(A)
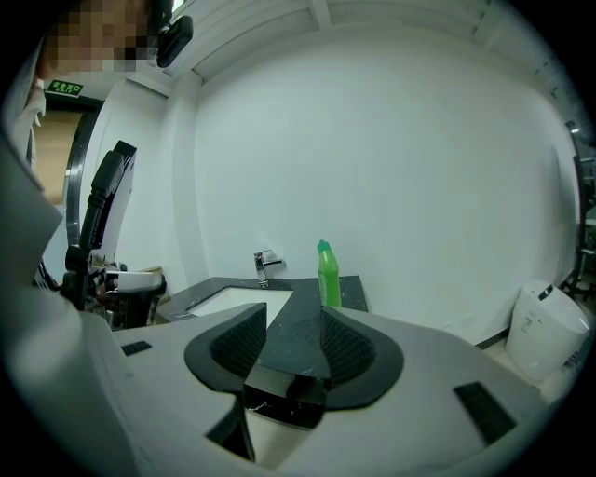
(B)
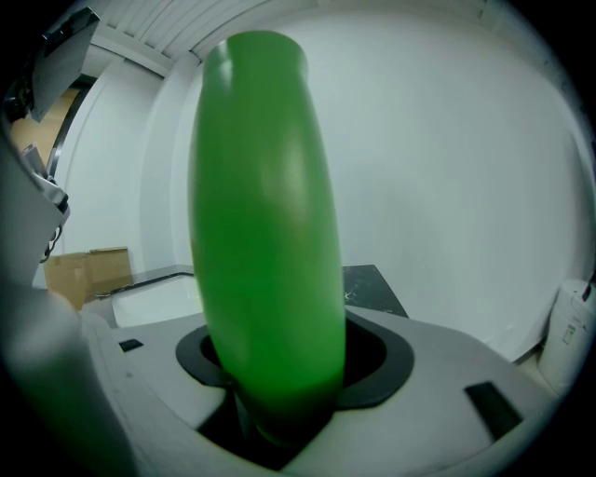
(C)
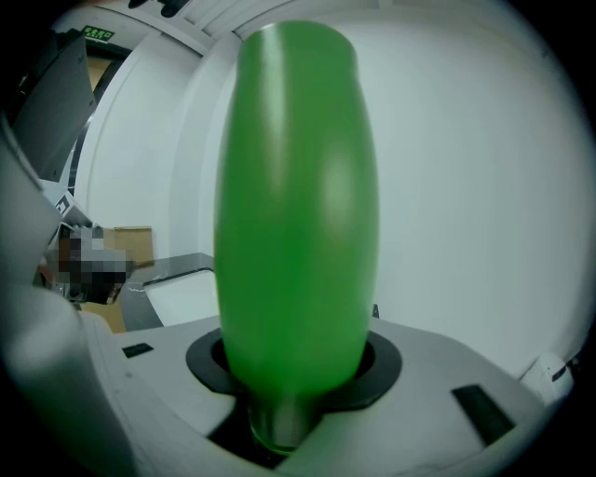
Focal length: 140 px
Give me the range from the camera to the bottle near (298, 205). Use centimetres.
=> About 3.9 centimeters
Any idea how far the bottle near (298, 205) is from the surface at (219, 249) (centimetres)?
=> About 3.3 centimeters
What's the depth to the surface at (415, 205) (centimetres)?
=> About 34.5 centimeters
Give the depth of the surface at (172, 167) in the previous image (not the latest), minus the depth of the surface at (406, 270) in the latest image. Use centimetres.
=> 30.6 centimeters
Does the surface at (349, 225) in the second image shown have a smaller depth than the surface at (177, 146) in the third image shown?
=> Yes
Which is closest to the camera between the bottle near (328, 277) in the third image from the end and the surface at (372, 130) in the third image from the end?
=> The bottle near (328, 277) in the third image from the end
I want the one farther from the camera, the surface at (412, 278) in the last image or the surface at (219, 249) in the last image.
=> The surface at (412, 278) in the last image
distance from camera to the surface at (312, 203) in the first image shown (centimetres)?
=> About 67.1 centimeters
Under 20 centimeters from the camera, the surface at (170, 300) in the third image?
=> No
